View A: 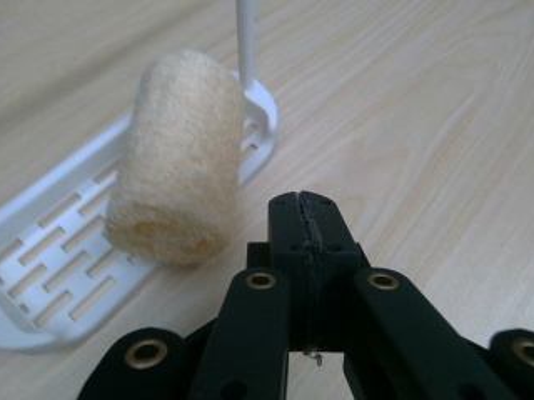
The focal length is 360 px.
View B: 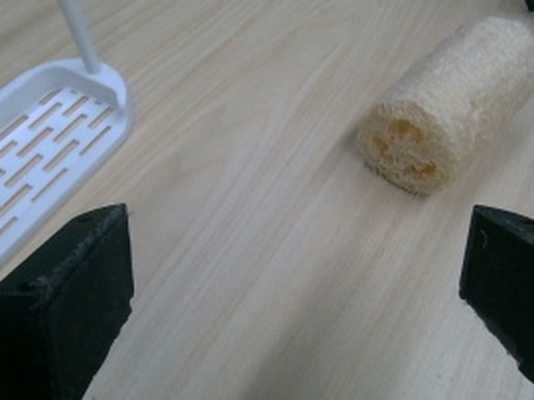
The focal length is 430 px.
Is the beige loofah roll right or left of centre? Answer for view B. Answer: right
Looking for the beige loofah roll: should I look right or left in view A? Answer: left
